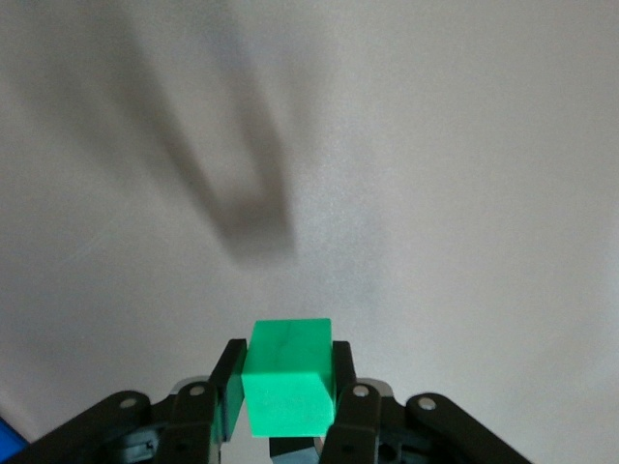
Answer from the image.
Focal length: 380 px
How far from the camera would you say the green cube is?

13 centimeters.

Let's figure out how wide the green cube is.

3 centimeters.

